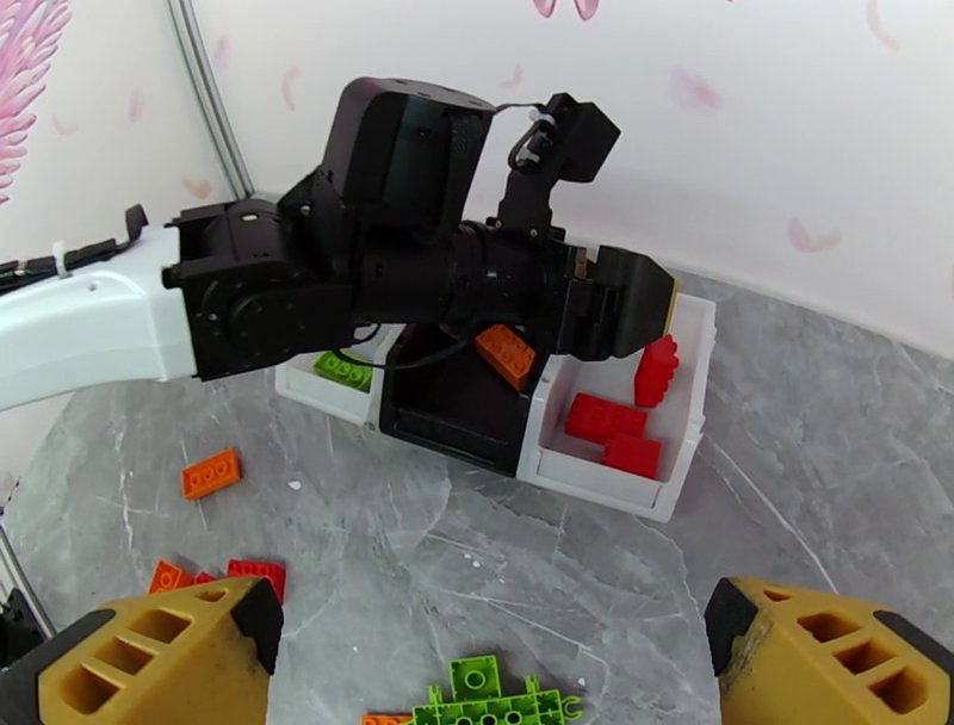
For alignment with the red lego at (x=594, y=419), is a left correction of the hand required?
no

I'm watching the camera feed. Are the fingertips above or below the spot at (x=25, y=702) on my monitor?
above

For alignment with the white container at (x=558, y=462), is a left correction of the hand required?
no

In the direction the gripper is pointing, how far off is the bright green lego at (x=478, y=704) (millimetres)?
~82 mm

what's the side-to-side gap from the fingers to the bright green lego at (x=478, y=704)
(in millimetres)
left: 9 mm

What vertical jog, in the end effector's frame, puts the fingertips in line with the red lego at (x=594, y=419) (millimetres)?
down: 137 mm

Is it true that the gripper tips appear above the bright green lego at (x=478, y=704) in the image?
yes

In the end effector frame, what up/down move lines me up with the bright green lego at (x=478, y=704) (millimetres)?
down: 237 mm

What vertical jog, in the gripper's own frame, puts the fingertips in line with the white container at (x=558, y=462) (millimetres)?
down: 141 mm

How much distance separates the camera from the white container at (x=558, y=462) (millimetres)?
~357 mm

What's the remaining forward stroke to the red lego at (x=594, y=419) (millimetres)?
~278 mm

